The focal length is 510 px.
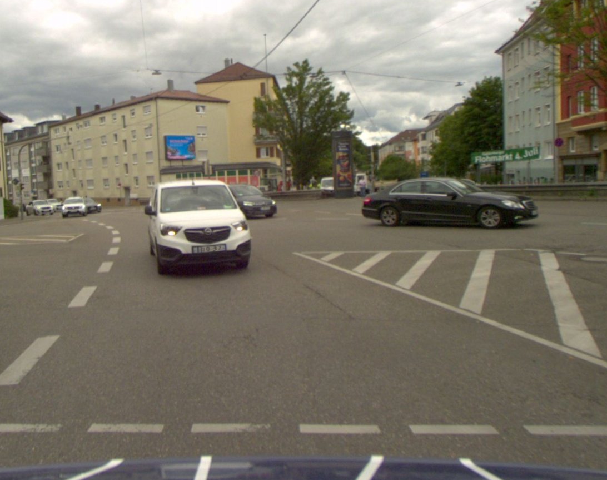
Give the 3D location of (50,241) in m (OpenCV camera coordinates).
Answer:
(-9.41, 0.10, 17.29)

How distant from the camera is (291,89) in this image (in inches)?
1479

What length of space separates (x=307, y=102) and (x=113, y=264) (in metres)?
29.5

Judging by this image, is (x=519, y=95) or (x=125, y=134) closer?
(x=519, y=95)

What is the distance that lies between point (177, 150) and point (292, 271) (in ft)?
164

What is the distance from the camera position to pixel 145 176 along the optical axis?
5883 centimetres

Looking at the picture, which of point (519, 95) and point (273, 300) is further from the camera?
point (519, 95)

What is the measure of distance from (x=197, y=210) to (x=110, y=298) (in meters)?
3.57

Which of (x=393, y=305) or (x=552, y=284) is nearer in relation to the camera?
(x=393, y=305)

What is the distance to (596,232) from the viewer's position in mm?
14388

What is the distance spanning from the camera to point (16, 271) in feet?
36.5

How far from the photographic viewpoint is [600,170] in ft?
132

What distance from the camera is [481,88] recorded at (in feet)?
215

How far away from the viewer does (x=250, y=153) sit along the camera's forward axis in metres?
64.0

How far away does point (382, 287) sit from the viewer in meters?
8.58

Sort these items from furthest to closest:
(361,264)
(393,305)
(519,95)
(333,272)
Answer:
(519,95) → (361,264) → (333,272) → (393,305)

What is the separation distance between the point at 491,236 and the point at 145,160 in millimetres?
51160

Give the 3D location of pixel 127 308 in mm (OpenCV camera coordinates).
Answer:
(-2670, 1036, 7279)

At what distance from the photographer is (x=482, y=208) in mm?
14796

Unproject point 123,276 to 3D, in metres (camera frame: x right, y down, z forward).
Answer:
(-3.77, 0.76, 9.98)

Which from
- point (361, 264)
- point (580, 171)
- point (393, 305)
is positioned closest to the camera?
point (393, 305)

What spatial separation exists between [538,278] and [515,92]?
53078 millimetres

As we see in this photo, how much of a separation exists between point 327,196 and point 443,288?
30.5 metres
